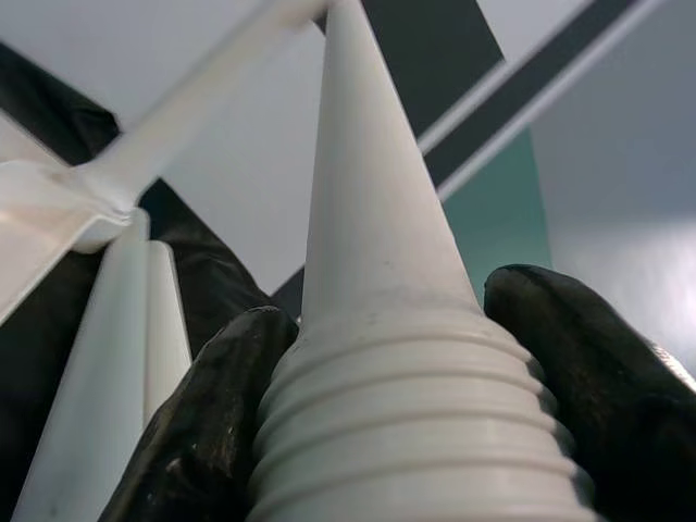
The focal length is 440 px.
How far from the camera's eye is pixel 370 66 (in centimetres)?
14.0

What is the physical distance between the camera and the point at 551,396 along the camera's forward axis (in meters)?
0.06

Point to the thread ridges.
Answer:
[424,434]

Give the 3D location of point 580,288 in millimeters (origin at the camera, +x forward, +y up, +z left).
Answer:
(71, -5, -37)

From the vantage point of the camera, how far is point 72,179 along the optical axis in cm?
27.5

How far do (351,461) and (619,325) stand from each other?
4.2 cm

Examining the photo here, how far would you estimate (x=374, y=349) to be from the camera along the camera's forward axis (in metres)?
0.06

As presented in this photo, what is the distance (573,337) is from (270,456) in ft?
0.15

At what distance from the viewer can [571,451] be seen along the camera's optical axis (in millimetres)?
61

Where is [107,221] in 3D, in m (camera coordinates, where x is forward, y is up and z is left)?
(0.288, 0.022, 0.158)

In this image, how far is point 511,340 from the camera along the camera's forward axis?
0.220ft

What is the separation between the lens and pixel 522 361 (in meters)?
0.07

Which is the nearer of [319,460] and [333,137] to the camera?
[319,460]

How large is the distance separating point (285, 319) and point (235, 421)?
0.03 meters

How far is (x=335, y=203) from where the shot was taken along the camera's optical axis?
9.3cm

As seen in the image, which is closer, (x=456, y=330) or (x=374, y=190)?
(x=456, y=330)

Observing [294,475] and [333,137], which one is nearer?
[294,475]
